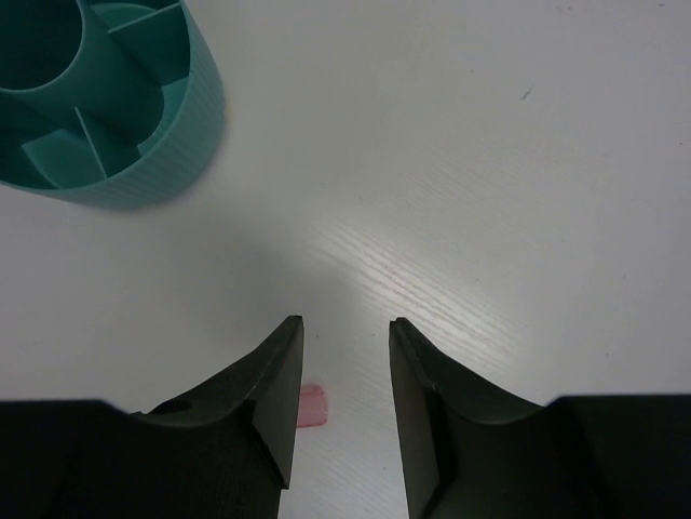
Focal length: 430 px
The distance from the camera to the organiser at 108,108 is 23.8cm.
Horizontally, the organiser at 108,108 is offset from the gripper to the left.
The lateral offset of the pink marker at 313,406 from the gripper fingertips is 2.6cm to the left.
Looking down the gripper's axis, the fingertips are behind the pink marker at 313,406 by 4.4cm.
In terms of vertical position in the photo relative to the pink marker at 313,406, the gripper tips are further up.
